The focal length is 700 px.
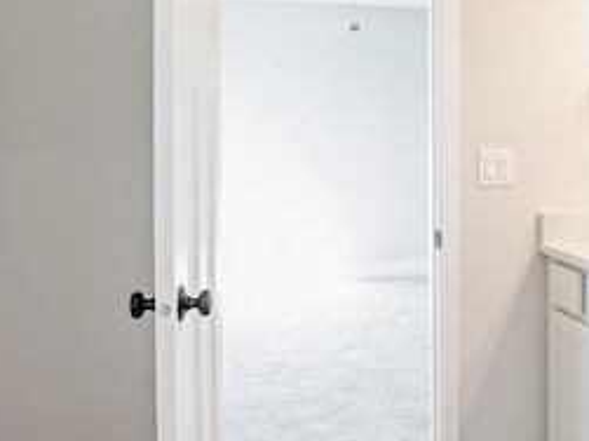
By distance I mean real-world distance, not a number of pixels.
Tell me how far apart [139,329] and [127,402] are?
20 centimetres

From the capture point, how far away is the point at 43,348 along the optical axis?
2158mm

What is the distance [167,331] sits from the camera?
148 centimetres

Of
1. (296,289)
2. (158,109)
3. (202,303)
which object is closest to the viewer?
(158,109)

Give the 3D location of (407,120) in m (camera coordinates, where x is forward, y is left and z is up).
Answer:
(6.11, -1.01, 0.89)

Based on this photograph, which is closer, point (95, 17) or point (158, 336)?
point (158, 336)

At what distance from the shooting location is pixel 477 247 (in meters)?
2.22

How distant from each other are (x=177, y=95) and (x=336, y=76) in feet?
15.4

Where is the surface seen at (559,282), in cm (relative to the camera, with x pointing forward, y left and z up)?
(217, -85, -20)

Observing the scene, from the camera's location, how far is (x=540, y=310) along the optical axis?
7.49 ft

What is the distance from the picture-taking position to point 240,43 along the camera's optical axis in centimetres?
589

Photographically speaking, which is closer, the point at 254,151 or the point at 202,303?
the point at 202,303

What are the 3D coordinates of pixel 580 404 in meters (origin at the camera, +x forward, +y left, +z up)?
(2.10, -0.87, -0.56)

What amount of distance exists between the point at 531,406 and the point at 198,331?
3.88 ft

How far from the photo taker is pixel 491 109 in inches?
85.1

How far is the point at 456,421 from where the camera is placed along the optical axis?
2274mm

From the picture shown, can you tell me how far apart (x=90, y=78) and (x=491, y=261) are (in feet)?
4.34

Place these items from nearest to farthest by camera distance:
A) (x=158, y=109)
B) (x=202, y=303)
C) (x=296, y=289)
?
(x=158, y=109)
(x=202, y=303)
(x=296, y=289)

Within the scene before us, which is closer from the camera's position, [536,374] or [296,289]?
[536,374]

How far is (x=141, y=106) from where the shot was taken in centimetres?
209

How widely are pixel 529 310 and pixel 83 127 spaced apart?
1476 mm

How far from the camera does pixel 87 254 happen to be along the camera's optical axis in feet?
7.02

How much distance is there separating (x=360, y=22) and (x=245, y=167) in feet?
5.22
